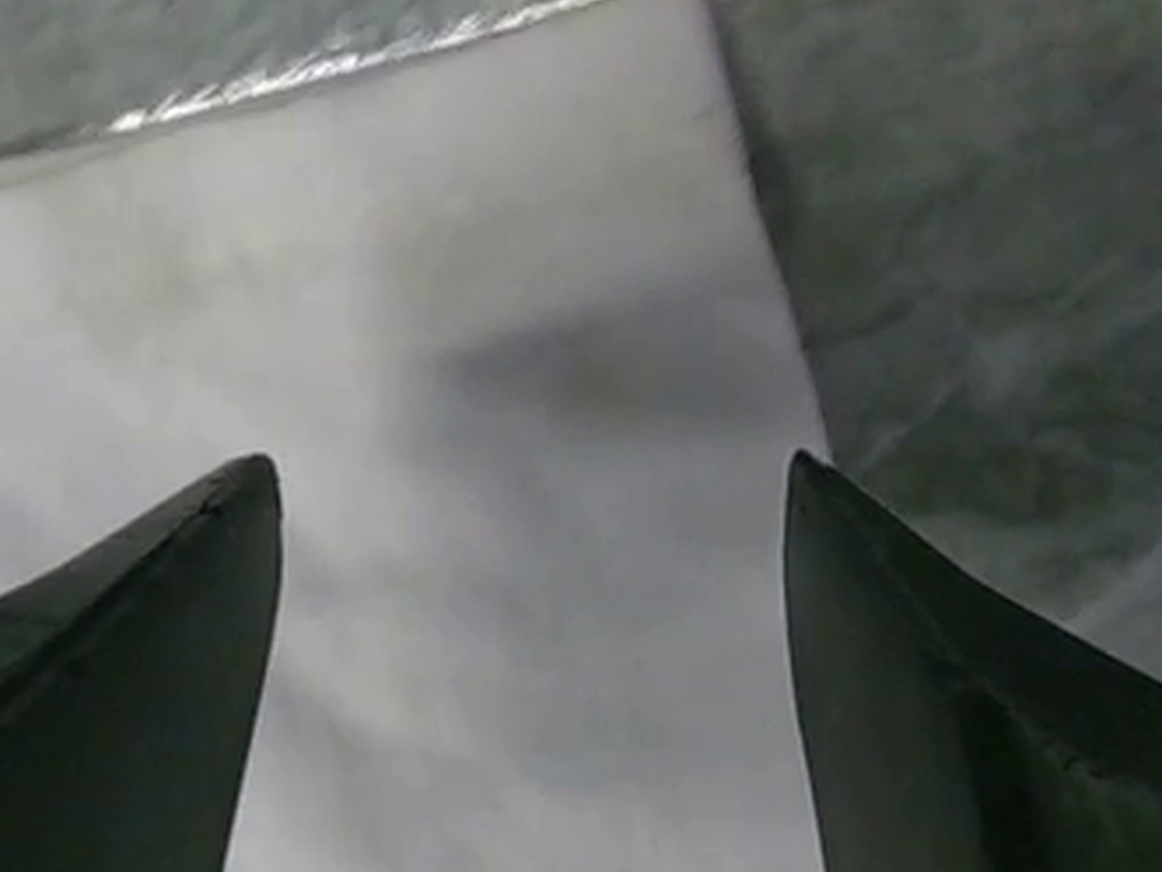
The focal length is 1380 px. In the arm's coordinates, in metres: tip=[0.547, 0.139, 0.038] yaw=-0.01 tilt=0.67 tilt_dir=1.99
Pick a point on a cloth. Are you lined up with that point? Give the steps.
Cloth: pixel (463, 281)
Spot straight below the gripper: (575, 444)
Gap right in the image ≈ -0.013 m
Gap up in the image ≈ 0.019 m
Image right, in the arm's axes = (cos(yaw), sin(yaw)) = (cos(-0.01), sin(-0.01)) = (1.000, -0.010)
Image up, in the arm's axes = (-sin(yaw), cos(yaw)) = (0.010, 1.000)
Move = gap right * image right + gap up * image up = -0.013 * (1.000, -0.010) + 0.019 * (0.010, 1.000) = (-0.013, 0.019) m
Target = tip + move = (0.547, 0.139) + (-0.013, 0.019) = (0.534, 0.158) m
Distance to move = sqrt((-0.013)^2 + 0.019^2) = 0.023 m
Lined up (within 0.02 m)? 0.023 >= 0.02, so no
